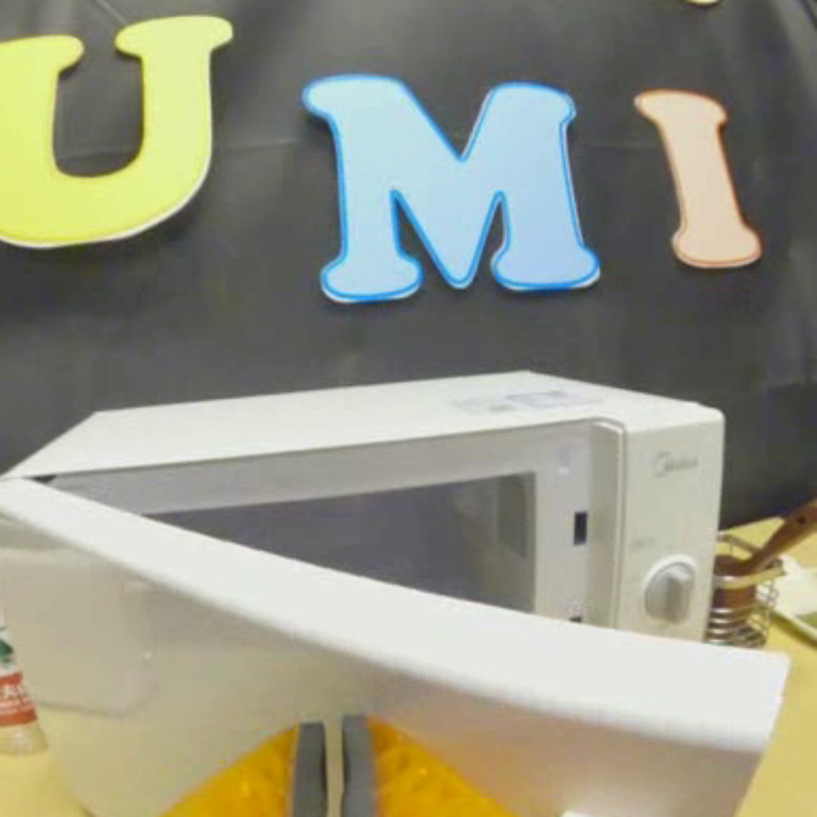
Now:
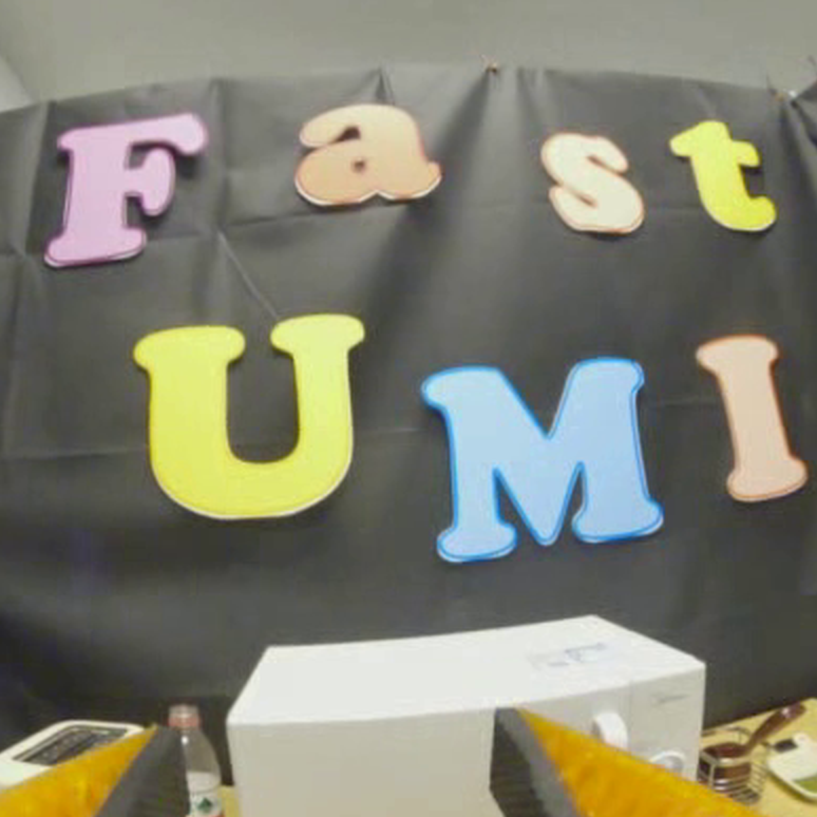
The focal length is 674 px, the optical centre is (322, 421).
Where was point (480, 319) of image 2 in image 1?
[379, 34]
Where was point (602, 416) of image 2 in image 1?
[527, 144]
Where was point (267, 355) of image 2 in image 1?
[109, 60]
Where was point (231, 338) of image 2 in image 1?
[66, 46]
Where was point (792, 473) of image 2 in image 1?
[745, 244]
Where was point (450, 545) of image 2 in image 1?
[338, 281]
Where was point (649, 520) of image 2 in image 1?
[583, 271]
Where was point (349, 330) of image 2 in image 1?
[214, 30]
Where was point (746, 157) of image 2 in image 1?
out of view
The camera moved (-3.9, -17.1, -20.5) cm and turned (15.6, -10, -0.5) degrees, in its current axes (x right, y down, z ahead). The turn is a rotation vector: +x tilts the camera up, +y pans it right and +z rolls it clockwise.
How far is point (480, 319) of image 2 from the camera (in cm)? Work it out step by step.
Match in image 1: (379, 34)
Lens distortion: too large to triangulate
Estimated depth ≈ 105.0 cm
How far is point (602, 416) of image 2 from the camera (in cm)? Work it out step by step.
Match in image 1: (527, 144)
Lens distortion: too large to triangulate
Estimated depth ≈ 101.2 cm
